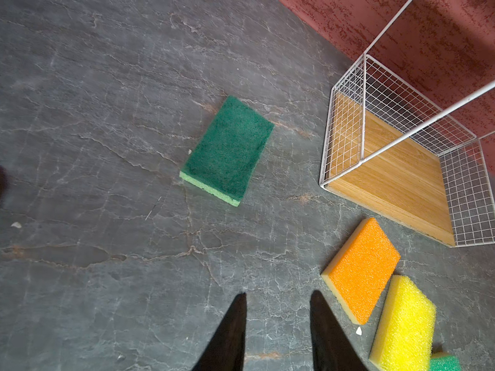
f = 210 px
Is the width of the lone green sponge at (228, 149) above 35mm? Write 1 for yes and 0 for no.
1
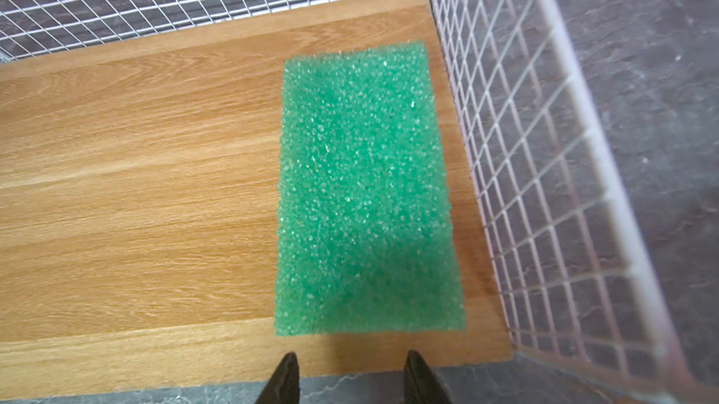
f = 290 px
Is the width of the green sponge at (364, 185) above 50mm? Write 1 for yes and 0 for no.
1
